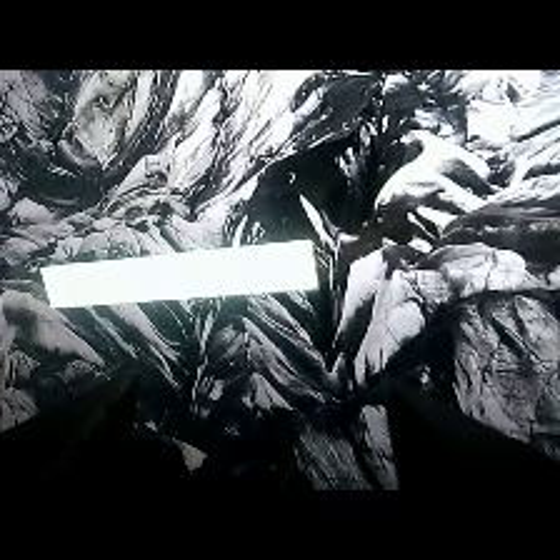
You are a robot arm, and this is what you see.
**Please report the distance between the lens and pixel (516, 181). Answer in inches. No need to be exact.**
That's 11 in.

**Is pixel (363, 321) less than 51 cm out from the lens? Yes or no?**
Yes.

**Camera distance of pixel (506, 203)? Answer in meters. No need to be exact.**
About 0.28 m.

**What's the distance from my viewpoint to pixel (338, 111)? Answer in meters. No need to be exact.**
0.29 m or so.

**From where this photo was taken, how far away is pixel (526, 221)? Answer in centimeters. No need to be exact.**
About 28 cm.

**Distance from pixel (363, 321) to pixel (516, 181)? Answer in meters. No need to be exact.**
Roughly 0.10 m.

